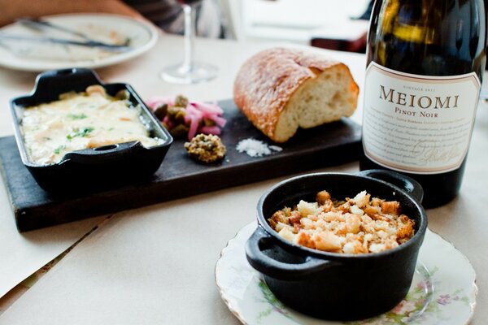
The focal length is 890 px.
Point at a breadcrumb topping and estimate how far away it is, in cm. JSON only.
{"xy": [344, 223], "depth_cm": 61.8}
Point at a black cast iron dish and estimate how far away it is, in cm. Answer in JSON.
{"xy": [332, 269], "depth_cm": 57.3}
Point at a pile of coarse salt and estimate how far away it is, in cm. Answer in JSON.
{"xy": [256, 148], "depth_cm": 82.4}
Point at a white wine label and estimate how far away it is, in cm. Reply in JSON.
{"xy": [418, 119], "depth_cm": 70.6}
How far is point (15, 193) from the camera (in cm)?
73.8
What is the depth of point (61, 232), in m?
0.722
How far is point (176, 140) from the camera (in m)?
0.845
